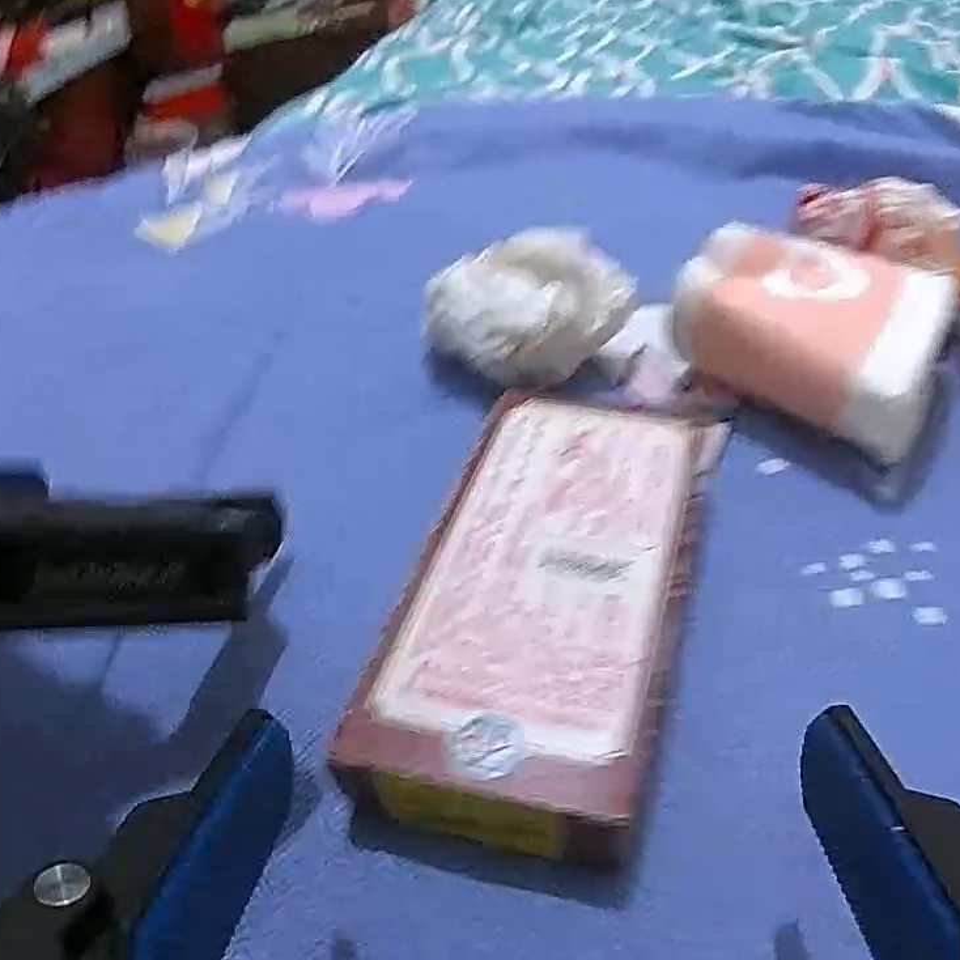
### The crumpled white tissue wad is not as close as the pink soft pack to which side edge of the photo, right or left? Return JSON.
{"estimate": "right"}

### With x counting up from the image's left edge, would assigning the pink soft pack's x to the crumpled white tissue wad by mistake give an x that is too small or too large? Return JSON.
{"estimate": "too large"}

